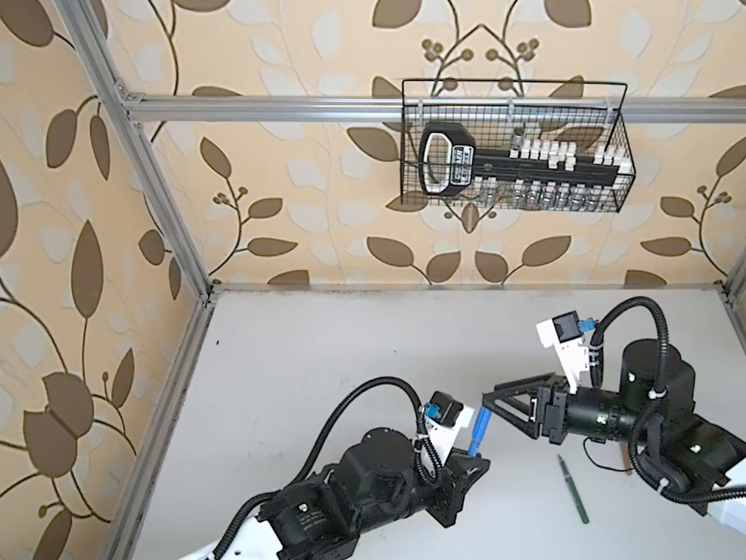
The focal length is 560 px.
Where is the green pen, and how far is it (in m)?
(576, 499), 0.913 m
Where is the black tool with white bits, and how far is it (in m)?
(551, 157), 0.832 m
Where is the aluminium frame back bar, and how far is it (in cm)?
(577, 108), 91.5 cm
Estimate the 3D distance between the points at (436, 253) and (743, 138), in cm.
60.6
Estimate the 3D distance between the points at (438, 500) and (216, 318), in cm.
76.2
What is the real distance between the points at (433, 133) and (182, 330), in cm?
73.4
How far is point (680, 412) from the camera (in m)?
0.569
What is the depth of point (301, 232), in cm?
114.8
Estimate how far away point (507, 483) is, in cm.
93.9
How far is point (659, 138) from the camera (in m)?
0.987
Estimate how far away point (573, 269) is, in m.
1.219
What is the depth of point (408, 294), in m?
1.219
